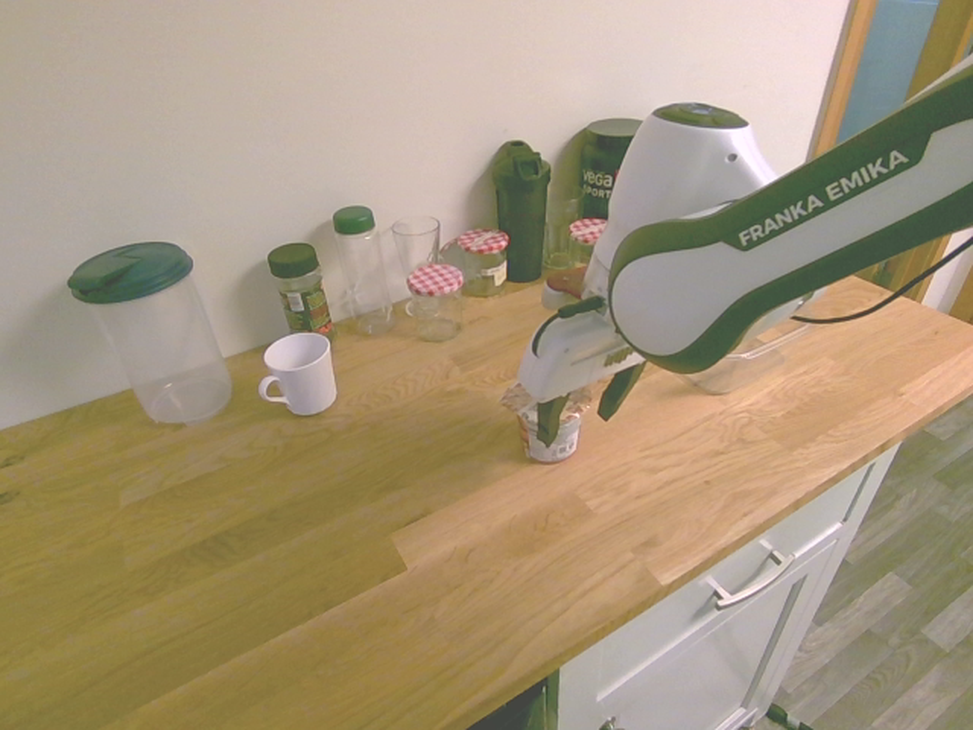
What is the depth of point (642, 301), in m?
0.37
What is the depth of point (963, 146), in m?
0.26
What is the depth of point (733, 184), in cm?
42.2
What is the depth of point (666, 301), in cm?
36.3
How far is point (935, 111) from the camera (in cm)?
26.0
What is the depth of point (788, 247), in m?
0.31
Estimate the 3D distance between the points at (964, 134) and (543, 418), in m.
0.42
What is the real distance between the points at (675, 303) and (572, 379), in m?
0.20
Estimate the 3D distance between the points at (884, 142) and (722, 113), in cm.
18.5
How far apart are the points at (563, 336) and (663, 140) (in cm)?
17.0
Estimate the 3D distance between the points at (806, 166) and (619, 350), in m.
0.28
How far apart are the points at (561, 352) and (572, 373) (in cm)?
4.2
